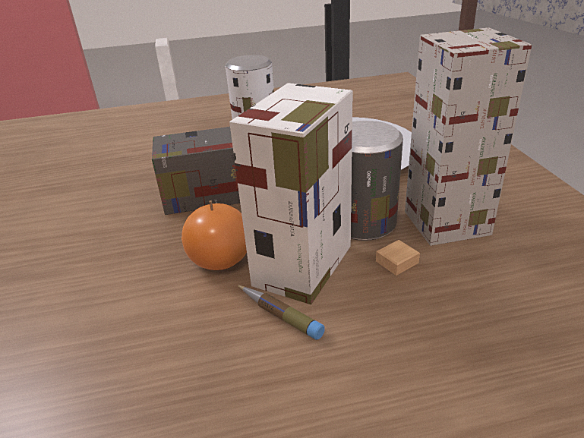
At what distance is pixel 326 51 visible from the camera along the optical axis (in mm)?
2726

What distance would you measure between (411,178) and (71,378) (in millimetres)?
378

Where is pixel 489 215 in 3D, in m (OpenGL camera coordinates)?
(0.205, 0.004, -0.504)

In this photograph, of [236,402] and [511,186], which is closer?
[236,402]

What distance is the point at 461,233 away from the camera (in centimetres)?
51.0

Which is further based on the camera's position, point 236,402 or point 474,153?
point 474,153

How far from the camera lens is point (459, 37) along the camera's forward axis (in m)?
0.442

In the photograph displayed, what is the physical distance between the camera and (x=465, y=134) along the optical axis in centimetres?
44.6

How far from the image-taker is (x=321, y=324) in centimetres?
40.9

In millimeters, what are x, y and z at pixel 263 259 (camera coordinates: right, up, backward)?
(-26, -37, -445)

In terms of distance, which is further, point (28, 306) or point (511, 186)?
point (511, 186)

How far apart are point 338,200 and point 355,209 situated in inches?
2.18

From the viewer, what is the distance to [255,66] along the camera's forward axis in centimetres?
67.2

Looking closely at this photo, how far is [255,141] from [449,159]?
0.635ft

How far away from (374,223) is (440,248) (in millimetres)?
74

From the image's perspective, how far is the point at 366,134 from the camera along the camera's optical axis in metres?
0.489

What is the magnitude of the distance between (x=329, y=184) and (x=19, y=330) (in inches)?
12.09

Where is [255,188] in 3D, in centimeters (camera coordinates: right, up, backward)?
(-3.0, 2.5, -40.4)

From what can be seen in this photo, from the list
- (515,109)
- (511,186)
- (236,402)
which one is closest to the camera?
(236,402)

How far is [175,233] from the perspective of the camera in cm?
55.7

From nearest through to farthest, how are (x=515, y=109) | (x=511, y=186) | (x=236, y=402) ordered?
(x=236, y=402) → (x=515, y=109) → (x=511, y=186)

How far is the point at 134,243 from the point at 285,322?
0.714 ft

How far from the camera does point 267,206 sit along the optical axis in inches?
16.07
